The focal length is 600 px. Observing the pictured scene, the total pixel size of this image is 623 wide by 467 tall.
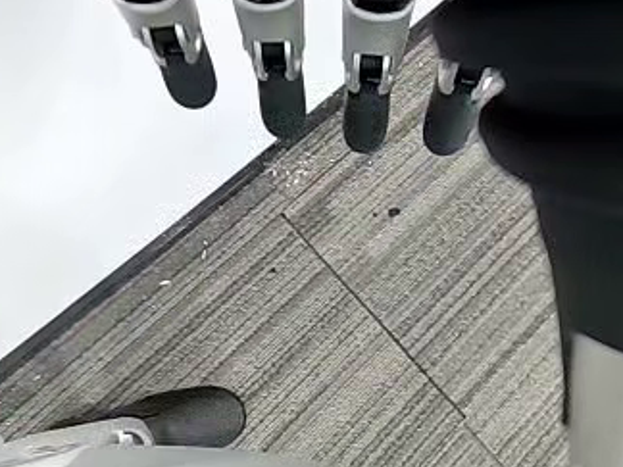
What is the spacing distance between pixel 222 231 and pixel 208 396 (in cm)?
17.2

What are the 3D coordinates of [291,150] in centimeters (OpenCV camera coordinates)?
(-2.1, -8.9, 67.7)

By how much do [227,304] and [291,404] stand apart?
12.3 centimetres

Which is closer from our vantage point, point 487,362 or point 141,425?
point 141,425

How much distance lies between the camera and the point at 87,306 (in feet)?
1.920

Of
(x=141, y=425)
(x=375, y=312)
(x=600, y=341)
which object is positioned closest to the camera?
(x=600, y=341)

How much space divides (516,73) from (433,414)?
624 mm

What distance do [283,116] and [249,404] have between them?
0.463m

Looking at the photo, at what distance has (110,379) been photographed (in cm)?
57.6

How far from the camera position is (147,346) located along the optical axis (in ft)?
1.937

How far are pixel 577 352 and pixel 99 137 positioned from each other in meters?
0.430

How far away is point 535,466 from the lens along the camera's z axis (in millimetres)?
650

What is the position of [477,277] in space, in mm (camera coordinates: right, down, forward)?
(194, 52, 692)

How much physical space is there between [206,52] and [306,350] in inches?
19.23

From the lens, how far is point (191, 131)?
52.9 cm

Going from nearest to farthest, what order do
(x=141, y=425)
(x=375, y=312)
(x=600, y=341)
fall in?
(x=600, y=341) → (x=141, y=425) → (x=375, y=312)

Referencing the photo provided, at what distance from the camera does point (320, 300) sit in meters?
0.642

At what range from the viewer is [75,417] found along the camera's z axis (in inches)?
22.10

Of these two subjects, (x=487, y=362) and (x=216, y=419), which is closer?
(x=216, y=419)

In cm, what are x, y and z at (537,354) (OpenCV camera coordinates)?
(26.5, 14.2, 68.6)

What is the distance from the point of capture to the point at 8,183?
1.387ft

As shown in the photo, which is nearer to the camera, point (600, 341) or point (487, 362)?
point (600, 341)

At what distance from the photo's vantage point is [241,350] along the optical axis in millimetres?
610
